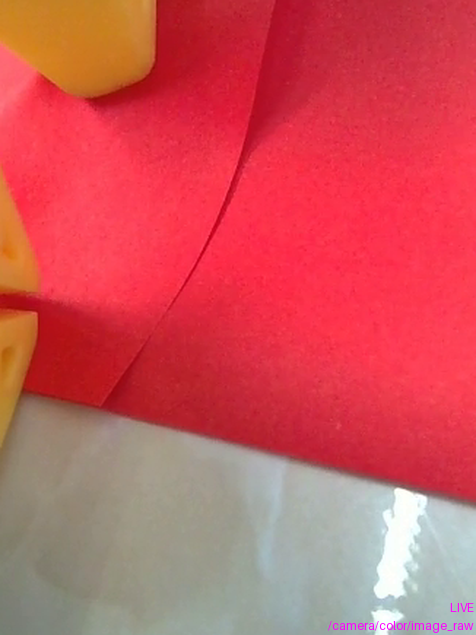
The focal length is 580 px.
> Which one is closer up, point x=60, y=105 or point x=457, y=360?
point x=457, y=360
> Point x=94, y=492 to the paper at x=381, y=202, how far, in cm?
5.6
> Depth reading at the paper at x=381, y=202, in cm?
8.3
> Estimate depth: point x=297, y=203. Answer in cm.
8.7
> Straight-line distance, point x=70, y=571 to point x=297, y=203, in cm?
5.8
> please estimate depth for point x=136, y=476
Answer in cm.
7.0
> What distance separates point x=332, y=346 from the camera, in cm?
7.3
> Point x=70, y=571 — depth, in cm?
6.6
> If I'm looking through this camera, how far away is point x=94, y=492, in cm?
7.1
